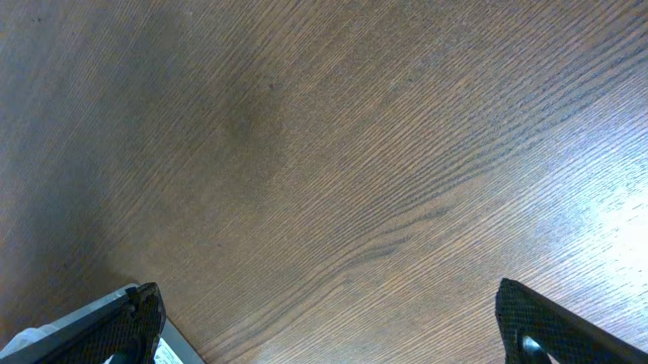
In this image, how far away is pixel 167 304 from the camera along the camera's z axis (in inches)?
13.04

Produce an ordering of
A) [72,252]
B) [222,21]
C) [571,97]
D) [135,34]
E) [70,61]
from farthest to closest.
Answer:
1. [72,252]
2. [70,61]
3. [135,34]
4. [222,21]
5. [571,97]

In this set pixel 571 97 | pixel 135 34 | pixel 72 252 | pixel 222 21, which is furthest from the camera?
pixel 72 252

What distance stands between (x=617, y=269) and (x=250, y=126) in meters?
0.28

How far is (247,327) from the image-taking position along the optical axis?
0.31 m

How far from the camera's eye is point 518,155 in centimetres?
22.1

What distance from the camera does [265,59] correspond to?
257mm

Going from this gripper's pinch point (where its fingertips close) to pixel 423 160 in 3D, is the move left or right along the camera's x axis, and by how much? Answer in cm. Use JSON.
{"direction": "right", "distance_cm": 7.5}

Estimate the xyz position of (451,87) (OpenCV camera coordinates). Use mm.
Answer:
(89, -64, 225)

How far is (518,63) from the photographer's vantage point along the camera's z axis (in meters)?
0.21

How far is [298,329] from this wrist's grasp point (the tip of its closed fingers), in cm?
22.4

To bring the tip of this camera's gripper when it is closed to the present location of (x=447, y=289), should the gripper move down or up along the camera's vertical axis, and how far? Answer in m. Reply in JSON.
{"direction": "down", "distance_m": 0.049}

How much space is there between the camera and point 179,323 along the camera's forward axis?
1.087ft

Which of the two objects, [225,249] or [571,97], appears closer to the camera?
[571,97]

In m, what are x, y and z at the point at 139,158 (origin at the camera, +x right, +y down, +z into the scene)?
(-0.171, -0.021, 0.308)

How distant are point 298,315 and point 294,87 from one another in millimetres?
197

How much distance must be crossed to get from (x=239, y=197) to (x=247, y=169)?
1.06 inches

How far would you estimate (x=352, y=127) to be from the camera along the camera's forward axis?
248 millimetres

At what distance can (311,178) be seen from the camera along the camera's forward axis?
26.5 cm

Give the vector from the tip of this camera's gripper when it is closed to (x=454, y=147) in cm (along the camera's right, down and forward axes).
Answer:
(9.4, -5.9, 13.7)

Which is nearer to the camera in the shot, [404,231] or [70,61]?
[404,231]

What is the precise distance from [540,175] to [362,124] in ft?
0.41

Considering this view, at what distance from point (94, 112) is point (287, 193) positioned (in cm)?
20.9

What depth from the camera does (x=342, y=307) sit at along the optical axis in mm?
279

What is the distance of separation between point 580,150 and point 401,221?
12.5 cm

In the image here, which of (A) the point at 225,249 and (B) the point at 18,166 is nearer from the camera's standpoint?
(A) the point at 225,249

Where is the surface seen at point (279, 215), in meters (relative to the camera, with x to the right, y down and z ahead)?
(-0.035, 0.030, 0.278)
